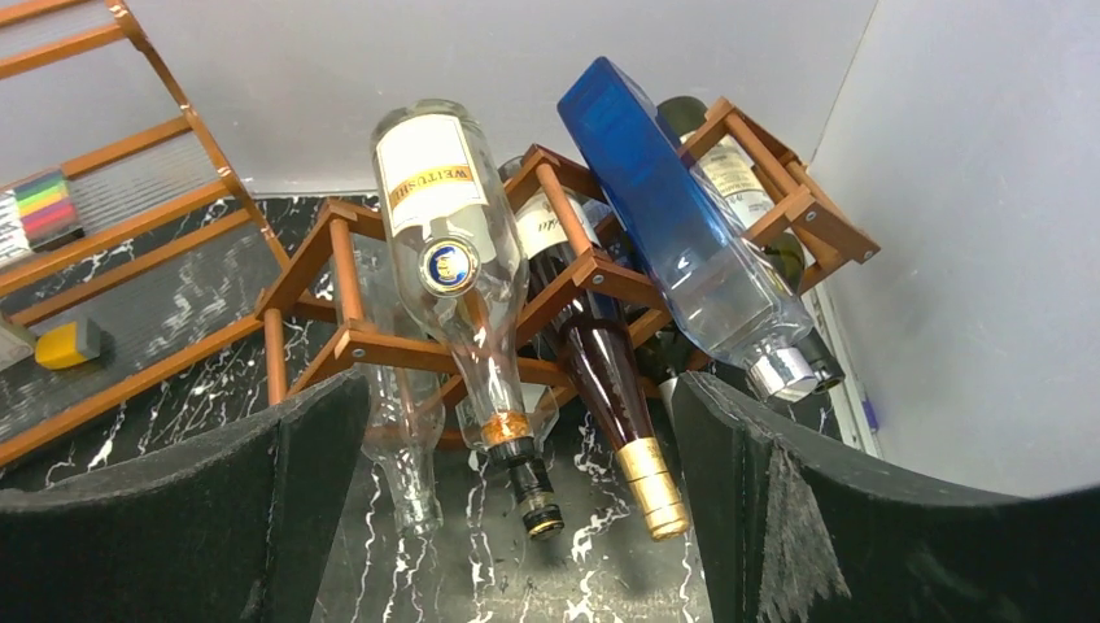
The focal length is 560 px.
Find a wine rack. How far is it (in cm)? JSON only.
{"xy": [389, 349], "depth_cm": 34.2}
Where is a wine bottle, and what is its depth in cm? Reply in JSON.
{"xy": [601, 356], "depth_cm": 40.5}
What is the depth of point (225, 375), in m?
0.593
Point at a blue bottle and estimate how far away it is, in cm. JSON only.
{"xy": [662, 221], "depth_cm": 37.9}
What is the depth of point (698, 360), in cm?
52.5
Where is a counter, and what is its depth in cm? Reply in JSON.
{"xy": [603, 578], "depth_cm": 46.4}
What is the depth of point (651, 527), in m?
0.355
